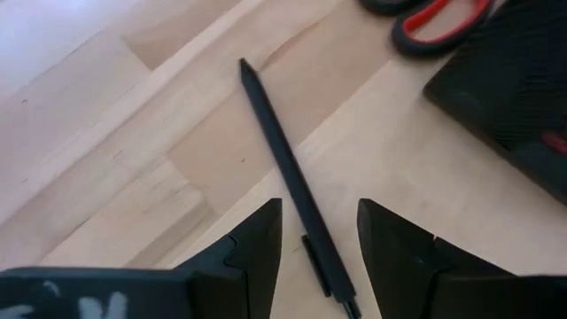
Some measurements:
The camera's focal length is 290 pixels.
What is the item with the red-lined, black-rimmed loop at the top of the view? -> It looks like the handle of a pair of scissors.
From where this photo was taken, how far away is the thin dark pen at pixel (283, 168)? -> Around 15.0 centimeters.
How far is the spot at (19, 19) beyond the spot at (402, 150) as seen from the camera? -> Around 3.0 centimeters.
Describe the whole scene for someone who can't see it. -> A slim, dark pen lies diagonally on a light wooden surface, with the two black fingers of a gripper at the bottom of the view. Part of a red and black looped handle shows at the top, and a black object with a ridged-looking surface sits at the right edge.
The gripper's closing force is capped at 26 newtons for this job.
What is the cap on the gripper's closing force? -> The closing force is capped at 26 newtons.
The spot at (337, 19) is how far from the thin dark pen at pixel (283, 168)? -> Around 10.4 centimeters.
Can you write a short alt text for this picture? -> A robot gripper's black fingers reach toward a dark pen lying on a pale wooden surface.
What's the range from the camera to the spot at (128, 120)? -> Around 16.4 centimeters.
